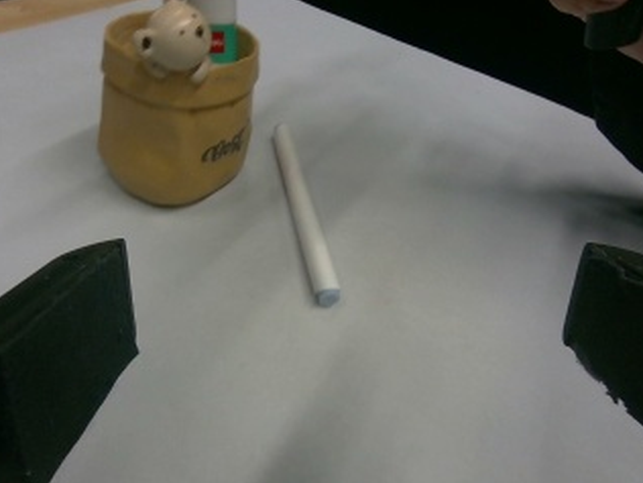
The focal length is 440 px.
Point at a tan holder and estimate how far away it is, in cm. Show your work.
Pixel: (173, 133)
Edge pixels: (103, 102), (248, 120)
Size in the image = √((248 - 103)² + (120 - 102)²) = 146 px
Physical size ≈ 7.3 cm
Distance = focal length × physical size / size in the image = 440 × 7.3 / 146 = 22.0 cm
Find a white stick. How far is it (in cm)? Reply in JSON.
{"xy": [312, 237], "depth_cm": 23.2}
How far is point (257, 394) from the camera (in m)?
0.177
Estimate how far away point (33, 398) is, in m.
0.061
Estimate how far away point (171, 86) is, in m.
0.194
